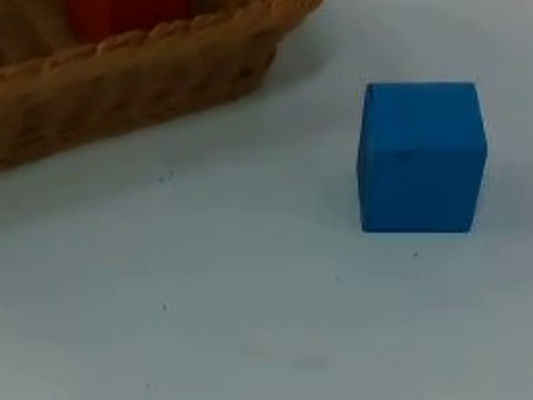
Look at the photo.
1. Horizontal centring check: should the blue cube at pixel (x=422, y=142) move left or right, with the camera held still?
left
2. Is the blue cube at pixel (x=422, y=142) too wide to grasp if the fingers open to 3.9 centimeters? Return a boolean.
true
